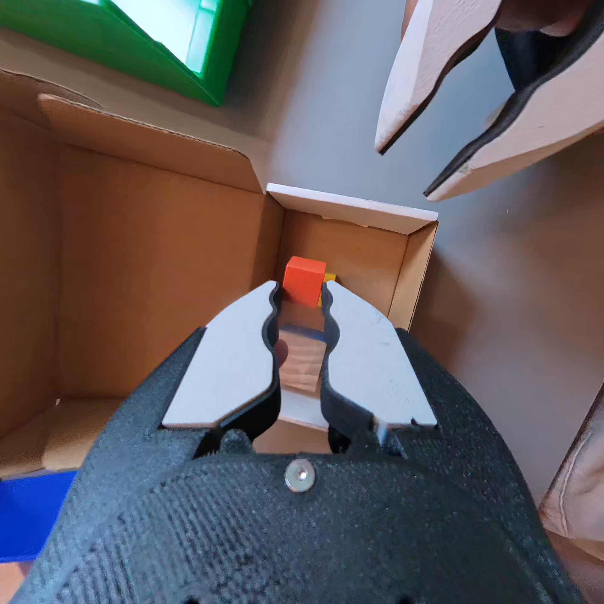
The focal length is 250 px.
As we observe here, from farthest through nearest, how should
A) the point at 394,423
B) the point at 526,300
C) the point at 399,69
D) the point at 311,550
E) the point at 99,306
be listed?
the point at 526,300 → the point at 99,306 → the point at 399,69 → the point at 394,423 → the point at 311,550

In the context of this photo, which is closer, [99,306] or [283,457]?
[283,457]

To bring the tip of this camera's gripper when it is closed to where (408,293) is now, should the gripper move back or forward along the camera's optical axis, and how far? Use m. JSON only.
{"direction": "forward", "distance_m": 0.029}

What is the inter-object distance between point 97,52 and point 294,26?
0.467 feet

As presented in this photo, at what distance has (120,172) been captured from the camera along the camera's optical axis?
13.4 centimetres

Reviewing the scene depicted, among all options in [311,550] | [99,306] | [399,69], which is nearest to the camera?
[311,550]

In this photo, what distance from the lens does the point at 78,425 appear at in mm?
139

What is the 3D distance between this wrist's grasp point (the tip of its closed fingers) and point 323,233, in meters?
0.081

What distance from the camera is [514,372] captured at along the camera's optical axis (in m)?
0.205

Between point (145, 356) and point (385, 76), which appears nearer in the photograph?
point (145, 356)

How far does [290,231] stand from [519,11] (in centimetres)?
16.2

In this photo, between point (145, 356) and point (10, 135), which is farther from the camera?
point (145, 356)

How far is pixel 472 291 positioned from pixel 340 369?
0.574 ft

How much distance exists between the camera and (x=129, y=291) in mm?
149

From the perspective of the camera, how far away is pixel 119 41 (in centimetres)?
14.2

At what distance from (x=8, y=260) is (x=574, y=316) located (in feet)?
1.136

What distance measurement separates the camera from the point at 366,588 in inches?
1.47

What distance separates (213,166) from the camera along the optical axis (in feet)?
0.414

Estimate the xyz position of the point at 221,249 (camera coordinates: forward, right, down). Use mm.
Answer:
(159, -50, -33)

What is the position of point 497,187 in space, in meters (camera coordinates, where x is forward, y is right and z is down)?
(0.185, 0.143, -0.083)

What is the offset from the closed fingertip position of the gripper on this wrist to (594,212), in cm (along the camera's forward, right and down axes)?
(3.4, 20.6, -5.4)

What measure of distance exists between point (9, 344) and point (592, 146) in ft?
1.184

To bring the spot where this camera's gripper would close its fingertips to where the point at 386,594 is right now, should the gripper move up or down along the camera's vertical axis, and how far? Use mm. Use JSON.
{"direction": "down", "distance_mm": 52}

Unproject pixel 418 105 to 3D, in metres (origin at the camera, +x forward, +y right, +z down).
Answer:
(0.088, 0.041, -0.068)

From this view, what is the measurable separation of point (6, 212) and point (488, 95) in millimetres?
284

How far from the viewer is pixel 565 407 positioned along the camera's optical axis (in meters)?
0.203

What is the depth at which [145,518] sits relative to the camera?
4.4cm
